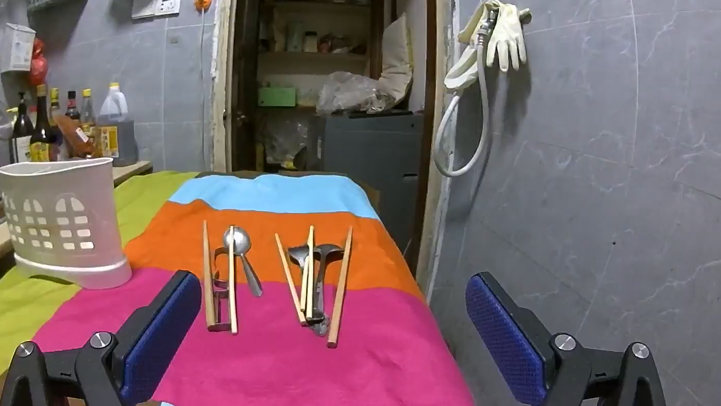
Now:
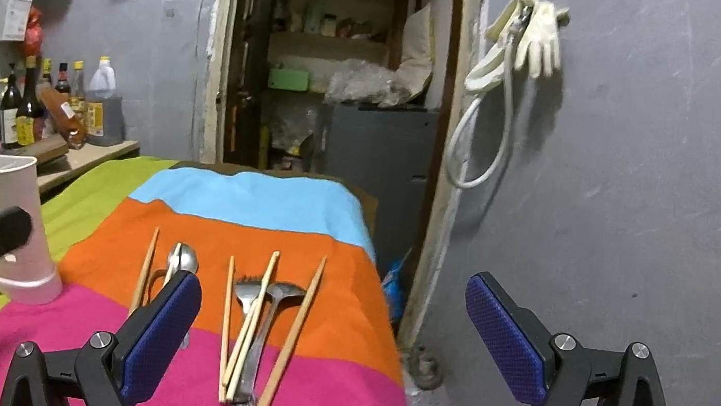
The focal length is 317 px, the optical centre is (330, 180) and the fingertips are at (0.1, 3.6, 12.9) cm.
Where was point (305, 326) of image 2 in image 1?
[350, 271]
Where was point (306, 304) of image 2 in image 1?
[346, 257]
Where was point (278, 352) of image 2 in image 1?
[335, 287]
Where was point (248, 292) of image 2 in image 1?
[298, 254]
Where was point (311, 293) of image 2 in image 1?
[348, 250]
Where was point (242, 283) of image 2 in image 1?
[293, 247]
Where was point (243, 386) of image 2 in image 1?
[316, 310]
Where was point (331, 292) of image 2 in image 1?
[363, 249]
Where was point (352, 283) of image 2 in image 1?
[377, 241]
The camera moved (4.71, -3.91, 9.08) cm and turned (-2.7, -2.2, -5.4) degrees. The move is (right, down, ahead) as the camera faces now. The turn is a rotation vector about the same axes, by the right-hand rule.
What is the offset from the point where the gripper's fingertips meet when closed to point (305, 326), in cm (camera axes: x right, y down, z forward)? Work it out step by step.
Same point in image 1: (350, 271)
Lens distortion: too large to triangulate
Depth ~ 25.1 cm
Right of the camera ~ -2.1 cm
Down from the camera ~ 12.5 cm
From the fingertips = (right, down, depth) - fingertips = (-2.1, 12.5, 25.1) - (0.1, 3.6, 12.9) = (-2.2, 8.9, 12.2) cm
Would closing now pinch that exact spot? no
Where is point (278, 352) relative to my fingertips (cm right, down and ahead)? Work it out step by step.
Same point in image 1: (335, 287)
Lens distortion: too large to triangulate
Depth ~ 21.6 cm
Right of the camera ~ -4.0 cm
Down from the camera ~ 13.2 cm
From the fingertips = (right, down, depth) - fingertips = (-4.0, 13.2, 21.6) - (0.1, 3.6, 12.9) = (-4.1, 9.6, 8.7) cm
Would closing now pinch that exact spot? no
